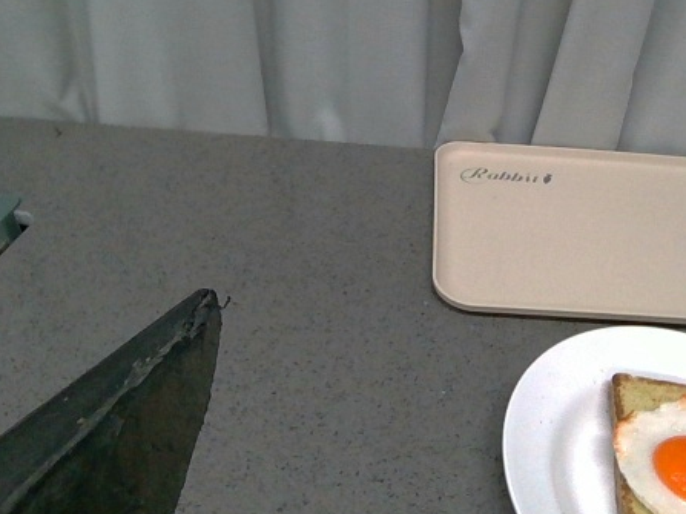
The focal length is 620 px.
what depth is the white plate seen at x=559, y=438 at
[1] 229.5 cm
[2] 125.9 cm
[3] 69.0 cm
[4] 37.9 cm
4
pointing at the white plate seen at x=559, y=438: required horizontal and vertical move
[1] right 8.1 cm, up 25.1 cm
[2] right 8.1 cm, down 25.1 cm
[3] left 8.1 cm, up 25.1 cm
[4] left 8.1 cm, down 25.1 cm
2
